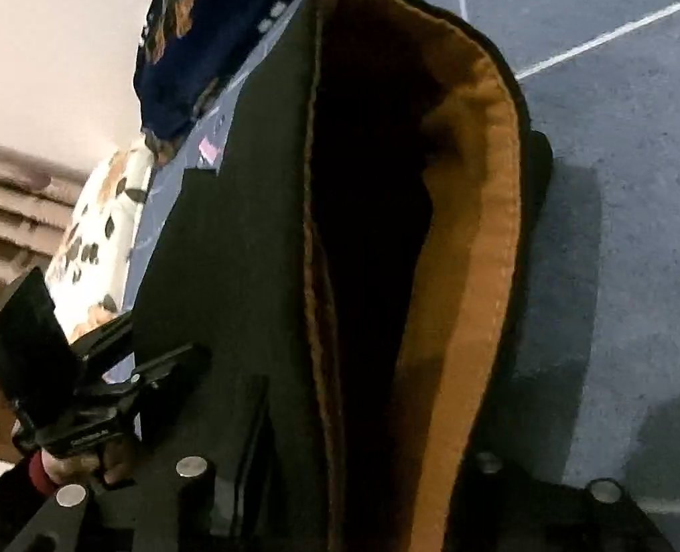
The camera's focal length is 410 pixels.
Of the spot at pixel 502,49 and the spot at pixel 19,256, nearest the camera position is the spot at pixel 502,49.
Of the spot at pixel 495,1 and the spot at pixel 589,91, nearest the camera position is the spot at pixel 589,91.
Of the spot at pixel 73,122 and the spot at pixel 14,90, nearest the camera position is the spot at pixel 14,90.
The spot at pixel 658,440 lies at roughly 6.2 cm from the camera.
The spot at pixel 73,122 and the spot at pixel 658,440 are 126.7 cm apart.
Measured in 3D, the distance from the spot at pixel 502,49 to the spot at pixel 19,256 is 139.0 cm.
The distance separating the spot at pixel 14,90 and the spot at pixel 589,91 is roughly 123.4 cm.
